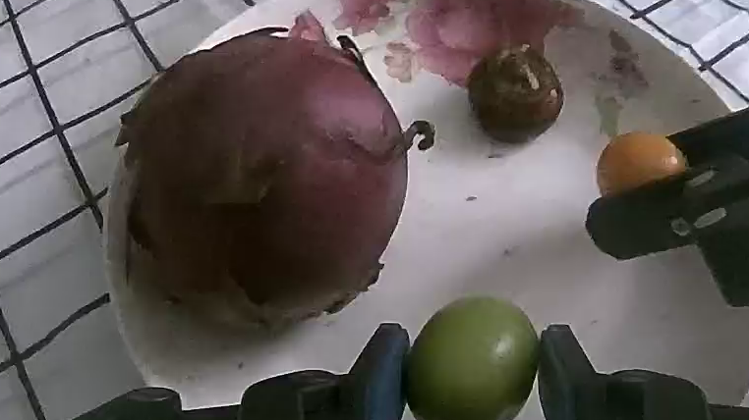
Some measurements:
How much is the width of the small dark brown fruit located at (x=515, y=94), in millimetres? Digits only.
32
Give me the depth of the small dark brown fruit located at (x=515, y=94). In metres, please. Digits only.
0.241
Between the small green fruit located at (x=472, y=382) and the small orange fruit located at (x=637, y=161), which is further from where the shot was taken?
small orange fruit
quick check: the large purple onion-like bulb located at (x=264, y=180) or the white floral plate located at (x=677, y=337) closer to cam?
large purple onion-like bulb
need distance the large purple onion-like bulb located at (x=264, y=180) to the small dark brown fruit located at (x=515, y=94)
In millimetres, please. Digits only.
111
